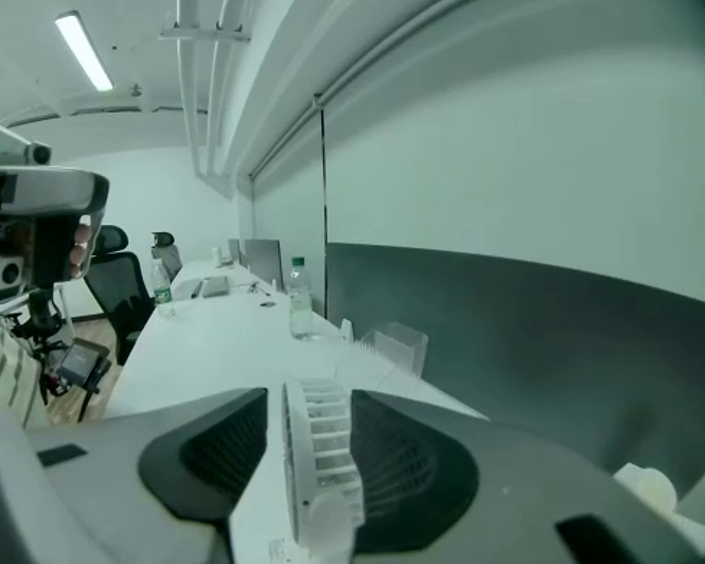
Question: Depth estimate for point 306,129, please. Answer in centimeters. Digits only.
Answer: 117.2

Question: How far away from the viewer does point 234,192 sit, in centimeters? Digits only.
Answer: 248.4

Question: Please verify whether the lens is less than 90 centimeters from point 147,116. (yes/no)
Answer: no

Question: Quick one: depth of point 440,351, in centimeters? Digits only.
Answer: 36.5

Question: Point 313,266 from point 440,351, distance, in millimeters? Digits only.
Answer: 1048

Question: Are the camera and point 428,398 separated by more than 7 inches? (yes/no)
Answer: yes

